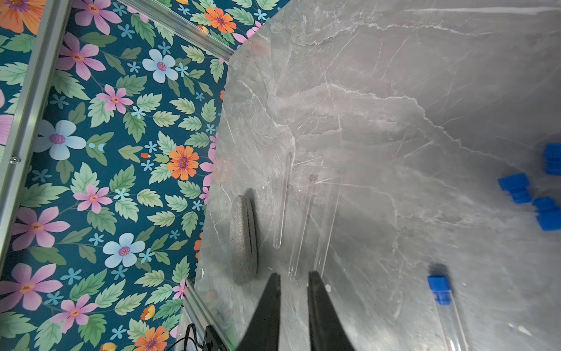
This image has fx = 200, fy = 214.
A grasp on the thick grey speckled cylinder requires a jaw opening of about 0.05 m.
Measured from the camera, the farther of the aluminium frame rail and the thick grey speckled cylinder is the aluminium frame rail.
